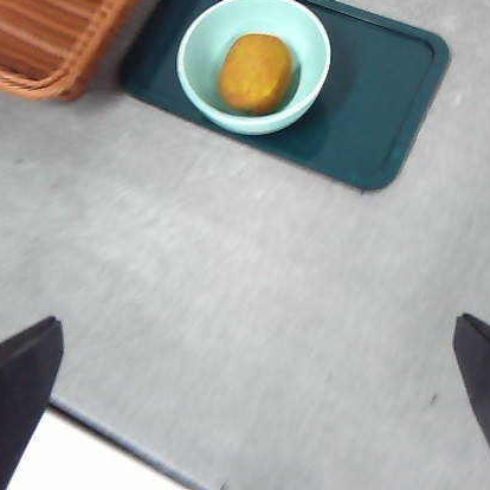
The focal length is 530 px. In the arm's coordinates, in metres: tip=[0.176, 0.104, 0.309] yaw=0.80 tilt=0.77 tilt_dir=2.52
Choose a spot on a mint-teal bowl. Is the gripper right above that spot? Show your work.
Mint-teal bowl: at (263, 13)
Where the gripper would land: (308, 394)
Gap right in the image ≈ -0.029 m
Gap up in the image ≈ 0.300 m
Image right, in the arm's axes = (cos(yaw), sin(yaw)) = (cos(0.80), sin(0.80)) = (0.697, 0.717)
Image up, in the arm's axes = (-sin(yaw), cos(yaw)) = (-0.717, 0.697)
Move = gap right × image right + gap up × image up = -0.029 × (0.697, 0.717) + 0.300 × (-0.717, 0.697) = (-0.235, 0.188) m
Goal = tip + move = (0.176, 0.104) + (-0.235, 0.188) = (-0.059, 0.292) m
Distance to move = √((-0.235)² + 0.188²) = 0.301 m
Lined up (within 0.02 m)? 0.301 ≥ 0.02, so no
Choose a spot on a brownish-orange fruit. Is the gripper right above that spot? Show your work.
Brownish-orange fruit: at (255, 75)
Where the gripper would land: (308, 394)
Gap right in the image ≈ -0.035 m
Gap up in the image ≈ 0.237 m
Image right, in the arm's axes = (cos(yaw), sin(yaw)) = (cos(0.80), sin(0.80)) = (0.697, 0.717)
Image up, in the arm's axes = (-sin(yaw), cos(yaw)) = (-0.717, 0.697)
Move = gap right × image right + gap up × image up = -0.035 × (0.697, 0.717) + 0.237 × (-0.717, 0.697) = (-0.194, 0.140) m
Goal = tip + move = (0.176, 0.104) + (-0.194, 0.140) = (-0.018, 0.244) m
Distance to move = √((-0.194)² + 0.140²) = 0.239 m
Lined up (within 0.02 m)? 0.239 ≥ 0.02, so no
